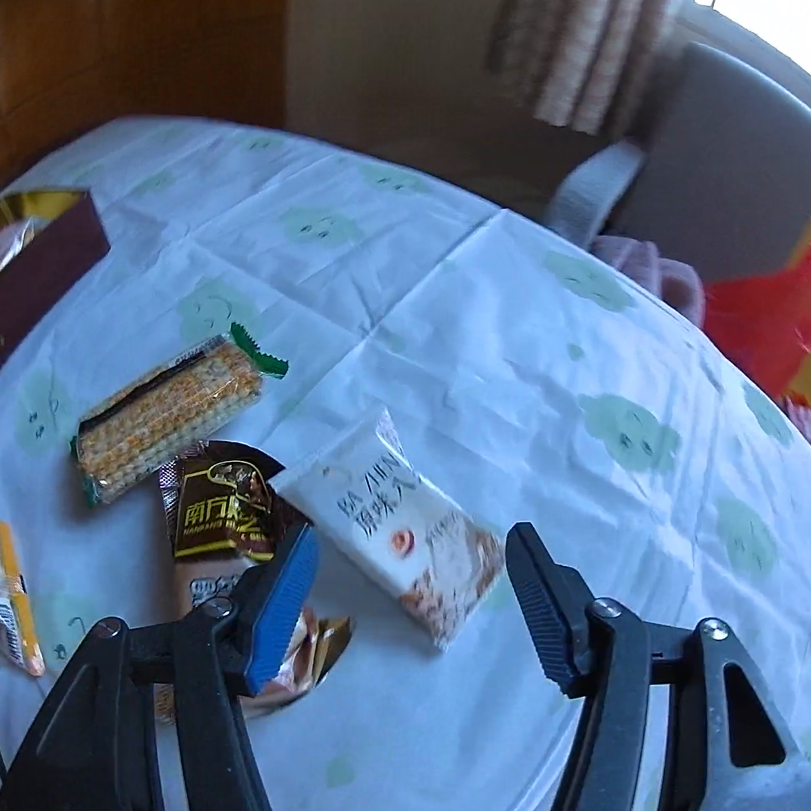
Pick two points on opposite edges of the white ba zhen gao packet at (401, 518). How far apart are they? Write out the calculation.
Actual size ≈ 3.9 cm
Endpoints: (357, 565), (433, 486)
Size in pixels = √((433 - 357)² + (565 - 486)²) = 110 px
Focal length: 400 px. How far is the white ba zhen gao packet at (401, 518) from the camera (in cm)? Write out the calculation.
Distance = focal length × actual size / size in pixels = 400 × 3.9 / 110 = 14.2 cm
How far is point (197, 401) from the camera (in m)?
0.144
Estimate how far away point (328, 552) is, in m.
0.147
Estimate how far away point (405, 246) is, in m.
0.241
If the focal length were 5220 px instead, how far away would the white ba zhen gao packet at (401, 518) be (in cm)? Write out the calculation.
Distance = focal length × actual size / size in pixels = 5220 × 3.9 / 110 = 185.1 cm
